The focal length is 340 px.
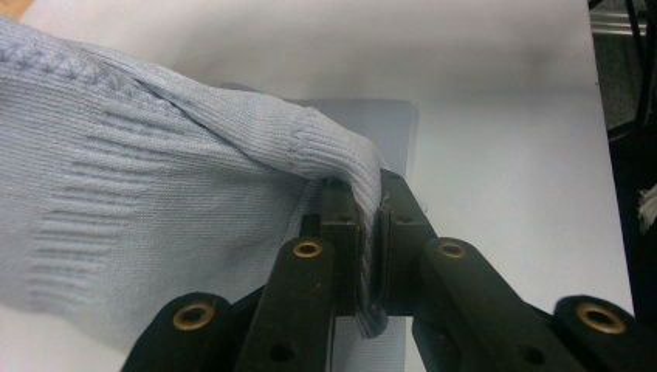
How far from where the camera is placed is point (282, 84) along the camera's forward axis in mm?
248

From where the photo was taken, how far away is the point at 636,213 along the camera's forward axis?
218mm

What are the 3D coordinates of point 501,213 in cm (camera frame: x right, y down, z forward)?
(9.5, 1.5, 18.5)

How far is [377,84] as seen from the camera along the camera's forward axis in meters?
0.23

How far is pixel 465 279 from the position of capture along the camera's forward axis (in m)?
0.06

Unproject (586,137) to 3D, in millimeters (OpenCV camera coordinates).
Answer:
(151, -29, 196)

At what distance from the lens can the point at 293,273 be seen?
0.07 metres

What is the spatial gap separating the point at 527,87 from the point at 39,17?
450mm

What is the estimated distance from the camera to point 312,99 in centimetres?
23.8

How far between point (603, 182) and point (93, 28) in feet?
1.38

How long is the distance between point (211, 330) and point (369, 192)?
54 mm

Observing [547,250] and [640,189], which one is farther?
[640,189]

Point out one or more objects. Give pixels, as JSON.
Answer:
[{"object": "cloth", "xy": [155, 192]}]

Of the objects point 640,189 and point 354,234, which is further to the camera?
point 640,189

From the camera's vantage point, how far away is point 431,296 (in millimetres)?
68

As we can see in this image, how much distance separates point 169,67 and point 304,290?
275 millimetres

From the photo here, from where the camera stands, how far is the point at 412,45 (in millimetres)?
245

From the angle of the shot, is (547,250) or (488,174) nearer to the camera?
(547,250)
